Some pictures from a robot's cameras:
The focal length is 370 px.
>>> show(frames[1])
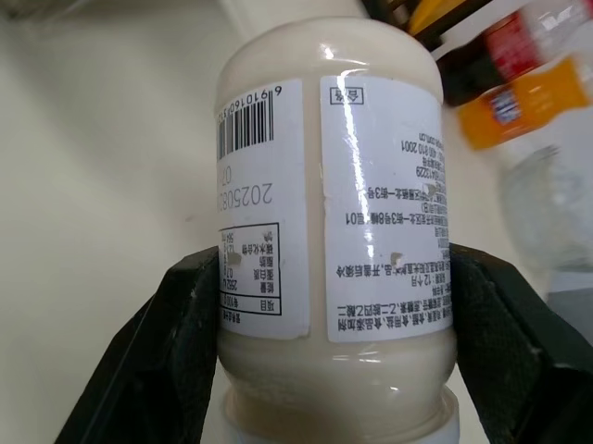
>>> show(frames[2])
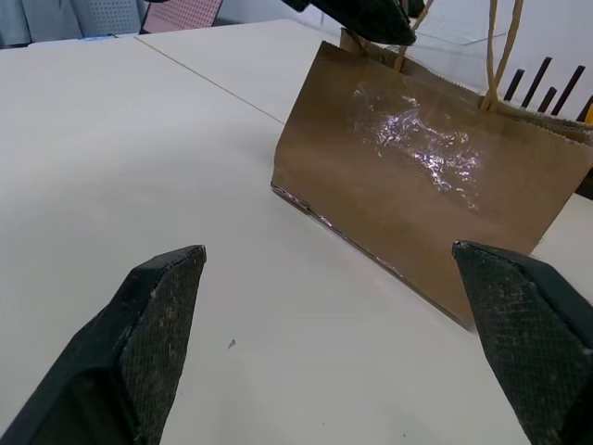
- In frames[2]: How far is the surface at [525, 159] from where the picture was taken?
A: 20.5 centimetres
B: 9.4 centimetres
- A
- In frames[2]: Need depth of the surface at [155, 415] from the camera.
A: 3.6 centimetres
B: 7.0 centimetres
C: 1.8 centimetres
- B
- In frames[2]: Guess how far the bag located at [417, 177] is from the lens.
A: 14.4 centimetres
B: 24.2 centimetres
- B
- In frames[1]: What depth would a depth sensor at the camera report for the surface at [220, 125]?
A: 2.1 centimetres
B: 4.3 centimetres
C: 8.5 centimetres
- C
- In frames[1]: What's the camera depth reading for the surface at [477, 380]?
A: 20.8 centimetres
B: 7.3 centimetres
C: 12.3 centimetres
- B
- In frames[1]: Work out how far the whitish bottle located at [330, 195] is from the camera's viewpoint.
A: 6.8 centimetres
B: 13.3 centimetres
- A
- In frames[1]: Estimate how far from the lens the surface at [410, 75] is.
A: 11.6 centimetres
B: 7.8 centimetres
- B
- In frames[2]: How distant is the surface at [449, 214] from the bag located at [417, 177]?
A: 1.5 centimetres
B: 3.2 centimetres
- B
